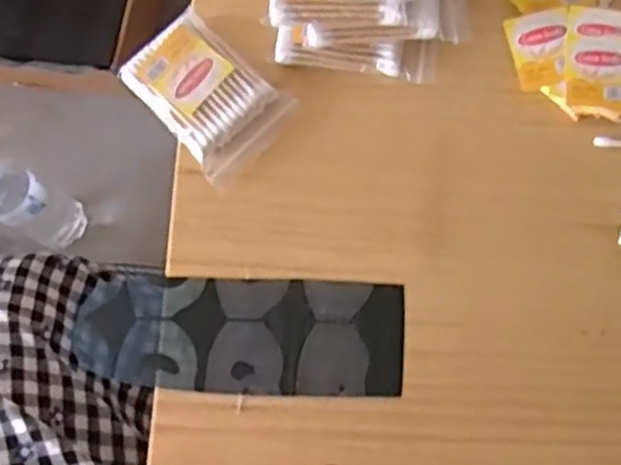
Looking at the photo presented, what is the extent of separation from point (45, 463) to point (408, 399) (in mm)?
203

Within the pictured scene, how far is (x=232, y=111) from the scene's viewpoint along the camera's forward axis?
430 millimetres

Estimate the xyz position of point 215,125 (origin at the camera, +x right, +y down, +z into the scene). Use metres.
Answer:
(-0.052, -0.060, 0.430)

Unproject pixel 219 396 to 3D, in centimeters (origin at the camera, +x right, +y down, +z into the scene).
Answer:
(-4.7, 8.6, 41.1)

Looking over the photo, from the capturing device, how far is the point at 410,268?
416 mm

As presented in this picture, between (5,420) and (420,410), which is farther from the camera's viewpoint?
(5,420)

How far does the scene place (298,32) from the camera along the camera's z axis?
16.94 inches

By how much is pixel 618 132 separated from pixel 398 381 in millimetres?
190

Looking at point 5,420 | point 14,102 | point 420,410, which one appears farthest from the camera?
point 14,102

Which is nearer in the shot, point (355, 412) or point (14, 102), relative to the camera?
point (355, 412)

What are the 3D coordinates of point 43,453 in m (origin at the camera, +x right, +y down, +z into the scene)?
(-0.145, 0.121, 0.440)

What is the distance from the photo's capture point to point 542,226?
1.366ft

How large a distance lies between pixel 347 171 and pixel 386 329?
90 mm

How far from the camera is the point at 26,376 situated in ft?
1.518

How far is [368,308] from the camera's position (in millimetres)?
415

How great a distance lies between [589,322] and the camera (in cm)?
40.4

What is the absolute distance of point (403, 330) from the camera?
40.9 cm

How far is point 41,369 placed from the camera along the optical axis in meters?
0.468

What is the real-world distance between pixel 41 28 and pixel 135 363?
0.691m

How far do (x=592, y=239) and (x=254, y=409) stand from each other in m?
0.206

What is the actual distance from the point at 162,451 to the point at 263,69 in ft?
0.730

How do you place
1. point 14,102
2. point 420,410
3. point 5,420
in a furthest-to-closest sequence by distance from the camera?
point 14,102 → point 5,420 → point 420,410
